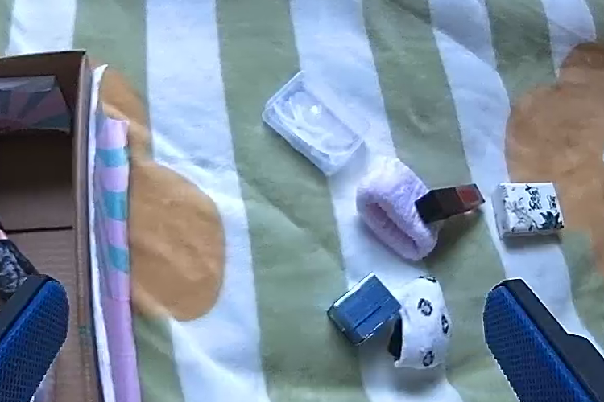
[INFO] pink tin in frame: N
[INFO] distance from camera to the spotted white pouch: 13 inches
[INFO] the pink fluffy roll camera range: 14 inches
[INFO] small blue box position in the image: 363,306
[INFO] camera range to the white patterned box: 15 inches
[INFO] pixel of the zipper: not in this picture
